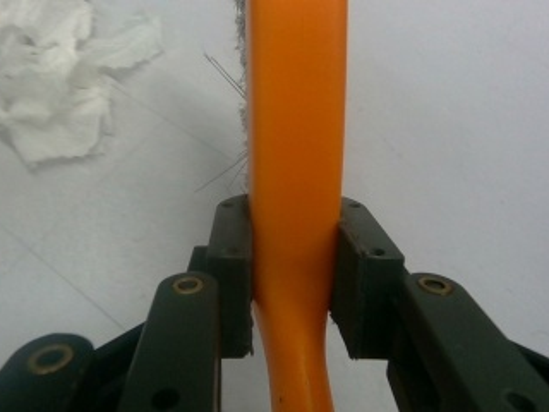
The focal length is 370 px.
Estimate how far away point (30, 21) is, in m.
0.228
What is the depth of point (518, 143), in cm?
20.2
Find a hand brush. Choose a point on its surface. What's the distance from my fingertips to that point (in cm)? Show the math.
Where the fingertips would meet: at (284, 227), depth ~ 11.2 cm
Hand brush: at (295, 129), depth ~ 8.4 cm
Forward = object depth - fingertip depth = 8.4 - 11.2 = -2.8 cm
Right of the fingertips ~ 0.0 cm
Down from the fingertips ~ -2.4 cm
Total distance = sqrt(forward**2 + right**2 + down**2) = sqrt((-2.8)**2 + 0.0**2 + (-2.4)**2) = 3.7 cm
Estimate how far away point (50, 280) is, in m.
0.159
